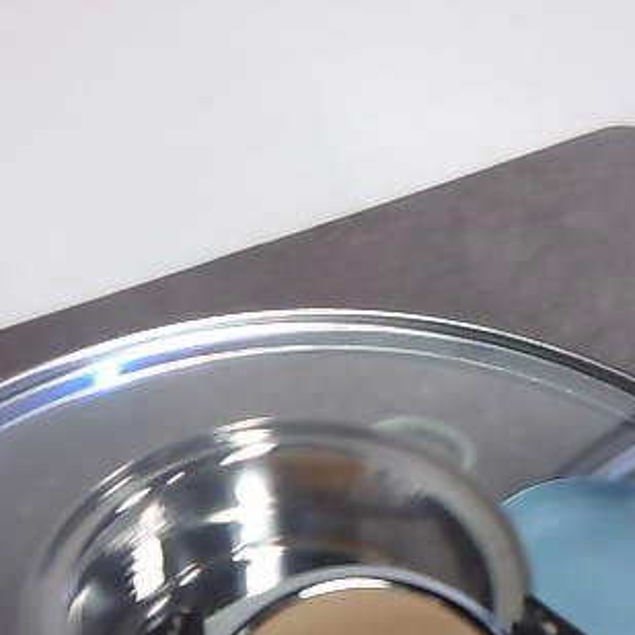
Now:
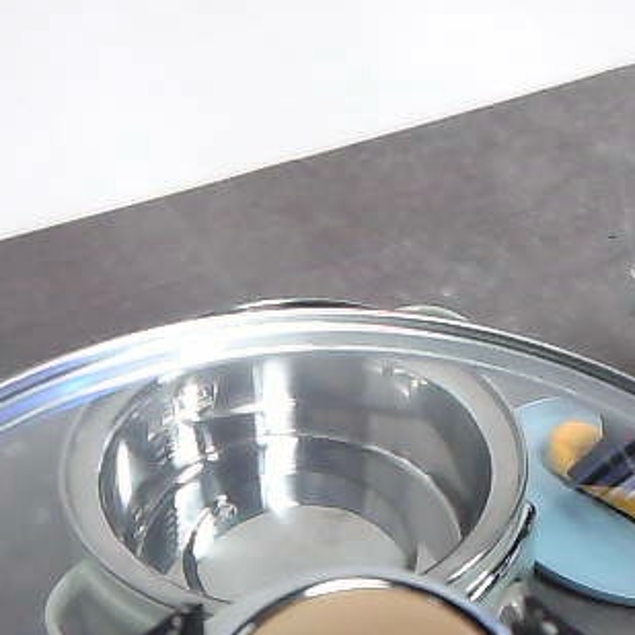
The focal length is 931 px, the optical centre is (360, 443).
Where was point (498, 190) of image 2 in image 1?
[471, 267]
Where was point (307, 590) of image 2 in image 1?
moved
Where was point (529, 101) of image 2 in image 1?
[495, 174]
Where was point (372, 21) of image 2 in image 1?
[335, 104]
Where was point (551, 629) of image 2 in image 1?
on the gripper
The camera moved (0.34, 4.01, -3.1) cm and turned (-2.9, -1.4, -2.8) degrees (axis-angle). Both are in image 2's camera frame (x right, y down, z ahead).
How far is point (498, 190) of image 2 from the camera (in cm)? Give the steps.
Match in image 1: (471, 267)
Lens distortion: small
Without the rotation = (471, 267) rotated by (2.9, 1.4, 2.8) degrees = (505, 223)
Disparity in y = 223 − 190 = 33 px
Pixels from centre = 223 − 443 = -220 px
Depth = (focal length × move down − pixels from centre × move ahead) ÷ disparity = (931 × 4.01 − (-220) × (-3.1)) ÷ 33 = (3733.31 − 682) ÷ 33 = 3051.31 ÷ 33 = 92.5 cm
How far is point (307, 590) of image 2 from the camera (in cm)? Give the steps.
Match in image 1: it moved, so can't triangulate
Depth by eye ≈ 11.2 cm
